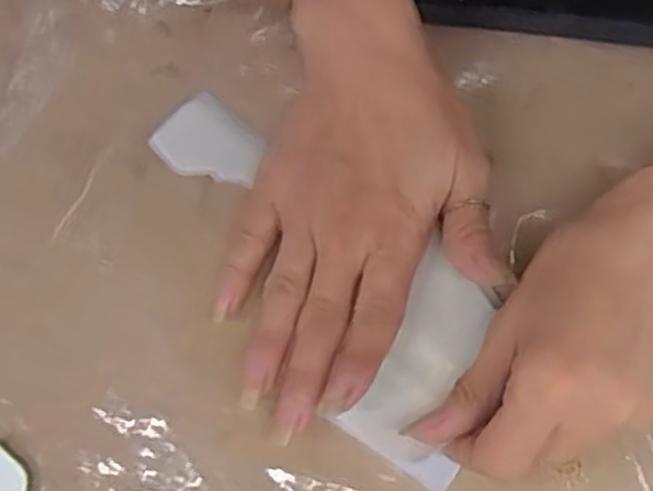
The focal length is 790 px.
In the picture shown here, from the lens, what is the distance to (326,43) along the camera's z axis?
329 mm

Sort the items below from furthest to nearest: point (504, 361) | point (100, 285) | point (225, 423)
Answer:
point (100, 285) > point (225, 423) > point (504, 361)

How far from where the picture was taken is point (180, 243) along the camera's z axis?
34.9cm

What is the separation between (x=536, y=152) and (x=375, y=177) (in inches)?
3.15

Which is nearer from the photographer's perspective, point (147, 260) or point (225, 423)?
point (225, 423)

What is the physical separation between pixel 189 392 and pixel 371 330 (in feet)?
0.252

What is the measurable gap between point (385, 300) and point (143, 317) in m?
0.102

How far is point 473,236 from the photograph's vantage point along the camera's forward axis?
0.309 meters

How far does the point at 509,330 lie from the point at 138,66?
20.8 centimetres

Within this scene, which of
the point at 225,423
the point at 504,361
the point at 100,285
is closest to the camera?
the point at 504,361

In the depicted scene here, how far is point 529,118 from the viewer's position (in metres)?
0.353

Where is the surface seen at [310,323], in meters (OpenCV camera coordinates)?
(-0.005, 0.031, 0.316)

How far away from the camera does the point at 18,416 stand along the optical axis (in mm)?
333

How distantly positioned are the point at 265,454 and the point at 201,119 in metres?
0.152

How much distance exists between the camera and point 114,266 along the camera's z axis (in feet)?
1.145

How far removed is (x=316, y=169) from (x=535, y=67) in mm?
116

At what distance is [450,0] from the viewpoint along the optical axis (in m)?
0.386

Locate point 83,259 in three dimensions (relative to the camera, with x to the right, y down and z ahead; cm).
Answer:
(-9.9, 0.7, 35.1)

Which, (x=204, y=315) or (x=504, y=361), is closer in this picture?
(x=504, y=361)

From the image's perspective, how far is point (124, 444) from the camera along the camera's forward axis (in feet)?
1.048

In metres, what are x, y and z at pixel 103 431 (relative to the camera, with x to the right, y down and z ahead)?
(-0.086, 0.074, 0.323)

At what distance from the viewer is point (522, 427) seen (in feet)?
0.820
